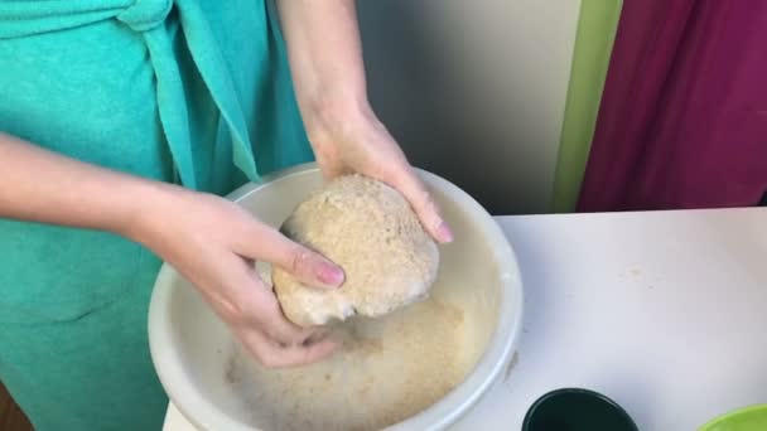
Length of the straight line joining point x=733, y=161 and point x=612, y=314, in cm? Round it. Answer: Around 21 cm.
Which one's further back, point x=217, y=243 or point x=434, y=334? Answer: Point x=434, y=334.
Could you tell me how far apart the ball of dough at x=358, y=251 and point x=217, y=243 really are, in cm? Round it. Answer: Around 12 cm.
